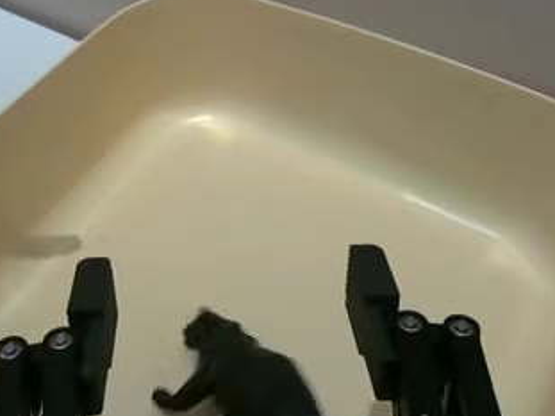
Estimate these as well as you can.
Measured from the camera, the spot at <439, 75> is 29.5cm away.
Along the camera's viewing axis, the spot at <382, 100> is 32.1cm out.
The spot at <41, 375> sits 14.5cm from the camera.
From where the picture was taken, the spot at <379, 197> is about 34.8cm away.
